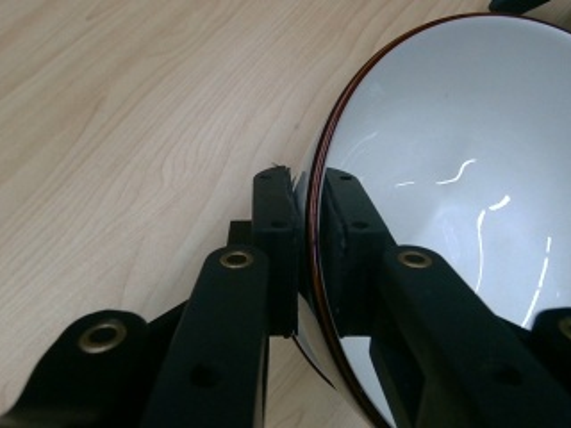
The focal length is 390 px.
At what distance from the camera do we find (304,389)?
0.209 metres

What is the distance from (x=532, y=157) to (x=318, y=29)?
17.9 cm

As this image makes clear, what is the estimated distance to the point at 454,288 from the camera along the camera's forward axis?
0.225ft

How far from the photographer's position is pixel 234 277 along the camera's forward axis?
0.238 ft

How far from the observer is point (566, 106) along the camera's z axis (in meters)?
0.159

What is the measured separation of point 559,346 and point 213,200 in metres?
0.205

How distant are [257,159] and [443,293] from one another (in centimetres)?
19.6

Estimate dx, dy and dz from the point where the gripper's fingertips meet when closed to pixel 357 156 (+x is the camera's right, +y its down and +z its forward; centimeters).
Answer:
(2.7, -1.9, 5.3)

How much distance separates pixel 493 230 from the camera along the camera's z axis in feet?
0.591

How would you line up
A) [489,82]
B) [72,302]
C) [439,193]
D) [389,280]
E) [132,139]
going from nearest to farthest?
[389,280] < [489,82] < [439,193] < [72,302] < [132,139]

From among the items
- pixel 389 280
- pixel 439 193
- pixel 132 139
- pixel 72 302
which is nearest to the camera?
pixel 389 280

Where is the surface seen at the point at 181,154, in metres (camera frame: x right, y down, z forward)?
(-0.069, -0.039, 0.253)

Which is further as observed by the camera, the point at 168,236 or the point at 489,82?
the point at 168,236

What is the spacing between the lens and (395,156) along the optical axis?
0.547 feet

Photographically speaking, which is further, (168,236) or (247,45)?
(247,45)

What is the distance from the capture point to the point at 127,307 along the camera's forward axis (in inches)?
8.77

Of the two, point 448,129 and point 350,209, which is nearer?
point 350,209

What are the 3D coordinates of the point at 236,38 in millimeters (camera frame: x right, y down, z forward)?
(-36, -129, 282)

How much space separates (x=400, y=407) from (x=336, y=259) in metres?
0.032

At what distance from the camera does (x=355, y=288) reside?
0.087m

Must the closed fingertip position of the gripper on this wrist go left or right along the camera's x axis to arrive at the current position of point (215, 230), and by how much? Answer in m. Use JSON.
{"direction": "left", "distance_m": 0.046}

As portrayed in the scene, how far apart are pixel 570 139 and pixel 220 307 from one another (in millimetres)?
172

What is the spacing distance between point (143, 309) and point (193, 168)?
0.092 meters

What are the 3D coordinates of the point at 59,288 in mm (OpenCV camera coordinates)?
(-134, 44, 226)

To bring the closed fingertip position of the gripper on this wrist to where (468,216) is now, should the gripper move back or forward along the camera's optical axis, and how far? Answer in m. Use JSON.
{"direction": "forward", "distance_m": 0.072}

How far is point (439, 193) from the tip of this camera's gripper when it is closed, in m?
0.097

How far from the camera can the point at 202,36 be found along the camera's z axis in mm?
283
